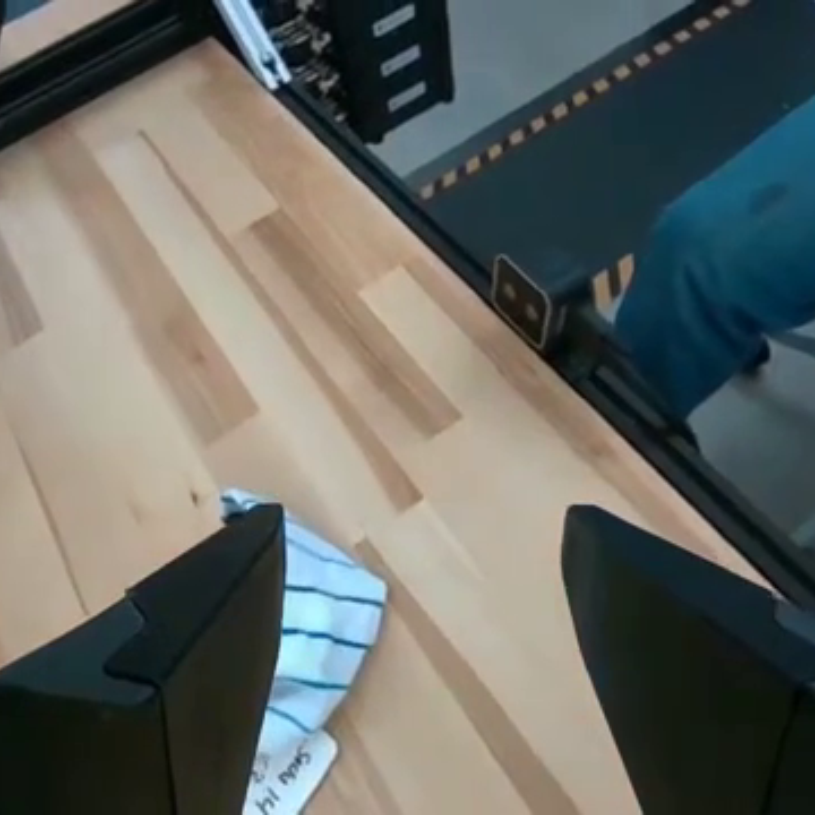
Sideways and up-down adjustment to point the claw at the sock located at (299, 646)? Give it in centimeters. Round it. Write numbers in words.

Left four centimetres; down fourteen centimetres.

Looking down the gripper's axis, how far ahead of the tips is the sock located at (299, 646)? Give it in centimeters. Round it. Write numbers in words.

Sixteen centimetres.

